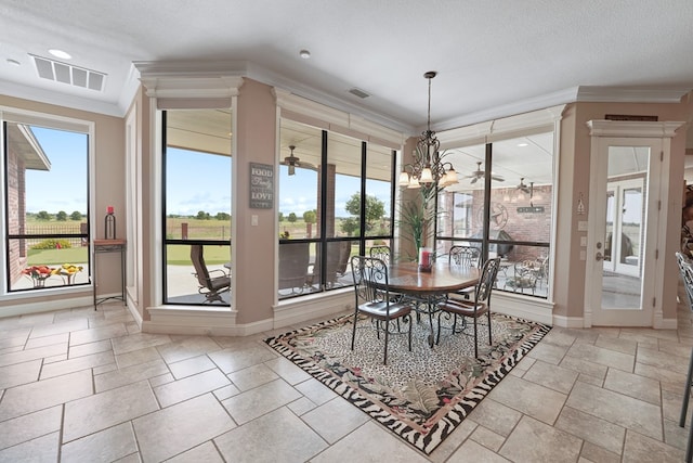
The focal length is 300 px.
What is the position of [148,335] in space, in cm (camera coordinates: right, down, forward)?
(-212, 112, 322)

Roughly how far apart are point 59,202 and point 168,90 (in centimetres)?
249

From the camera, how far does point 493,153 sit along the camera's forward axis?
4.45 m

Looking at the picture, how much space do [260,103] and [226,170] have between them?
0.83 m

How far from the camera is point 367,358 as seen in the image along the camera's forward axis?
2.77m

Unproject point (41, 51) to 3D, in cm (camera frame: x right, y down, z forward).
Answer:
(-295, -174, 291)

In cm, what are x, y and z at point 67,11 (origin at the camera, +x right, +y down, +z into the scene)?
(-217, -171, 233)

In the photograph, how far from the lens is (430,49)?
2797 mm

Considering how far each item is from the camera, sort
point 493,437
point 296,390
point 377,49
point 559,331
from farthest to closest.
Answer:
point 559,331, point 377,49, point 296,390, point 493,437

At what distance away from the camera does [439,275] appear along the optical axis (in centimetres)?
311

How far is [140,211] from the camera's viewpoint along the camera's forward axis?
11.1 ft

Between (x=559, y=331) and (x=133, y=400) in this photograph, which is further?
(x=559, y=331)

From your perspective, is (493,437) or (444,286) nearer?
(493,437)

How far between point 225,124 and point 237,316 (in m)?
2.15

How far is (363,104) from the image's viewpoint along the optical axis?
4180 millimetres

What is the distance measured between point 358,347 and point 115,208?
4.07 m

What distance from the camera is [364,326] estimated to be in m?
3.57

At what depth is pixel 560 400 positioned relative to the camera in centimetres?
218

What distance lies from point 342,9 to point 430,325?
3.10m

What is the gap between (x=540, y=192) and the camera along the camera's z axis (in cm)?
406

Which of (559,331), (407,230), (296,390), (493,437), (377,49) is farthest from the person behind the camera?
(407,230)

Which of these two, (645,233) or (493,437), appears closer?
(493,437)

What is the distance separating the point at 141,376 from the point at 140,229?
170 cm
